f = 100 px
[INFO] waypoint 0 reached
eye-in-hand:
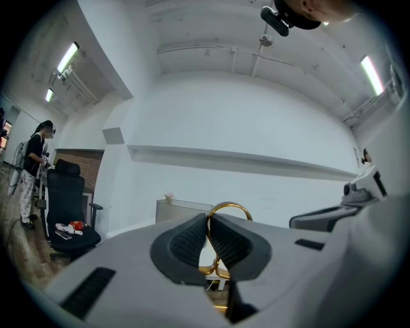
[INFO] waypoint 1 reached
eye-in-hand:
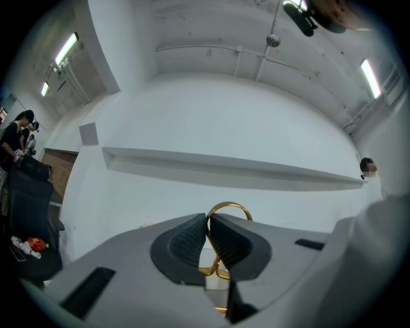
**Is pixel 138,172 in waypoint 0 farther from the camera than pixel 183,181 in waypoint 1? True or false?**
True.

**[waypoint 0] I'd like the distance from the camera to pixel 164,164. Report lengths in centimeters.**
103.9 cm.

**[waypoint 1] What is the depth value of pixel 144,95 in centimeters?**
92.0 cm.

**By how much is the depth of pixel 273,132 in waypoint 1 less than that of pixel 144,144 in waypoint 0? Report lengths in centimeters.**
25.2 cm.

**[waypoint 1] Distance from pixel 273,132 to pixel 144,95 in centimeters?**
145.9 cm.

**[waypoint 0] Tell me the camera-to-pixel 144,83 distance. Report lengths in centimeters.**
108.7 cm.

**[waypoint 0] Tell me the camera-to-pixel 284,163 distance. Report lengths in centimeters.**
93.7 cm.

